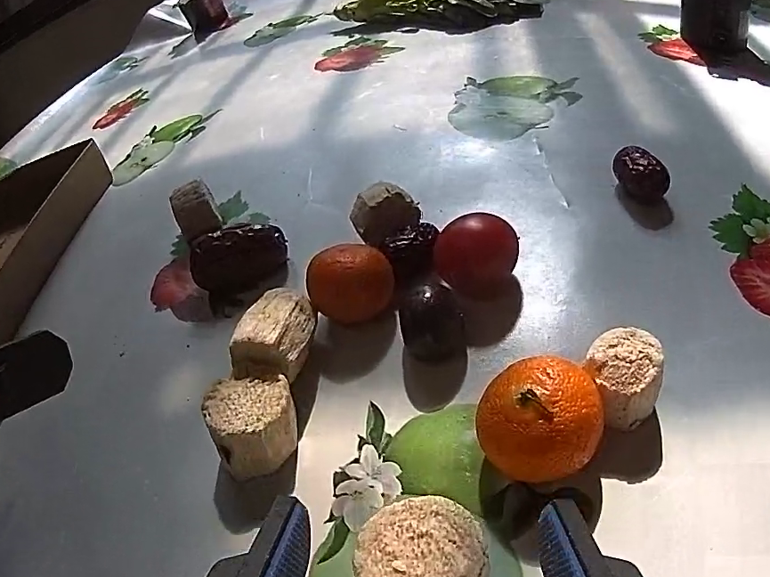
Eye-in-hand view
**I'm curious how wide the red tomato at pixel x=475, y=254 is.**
30 mm

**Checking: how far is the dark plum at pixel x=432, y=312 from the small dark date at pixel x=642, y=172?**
115 mm

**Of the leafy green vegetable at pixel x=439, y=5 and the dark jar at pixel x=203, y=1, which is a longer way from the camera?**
The dark jar

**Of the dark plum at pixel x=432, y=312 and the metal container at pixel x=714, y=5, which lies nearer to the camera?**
The dark plum

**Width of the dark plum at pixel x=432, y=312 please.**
21 mm

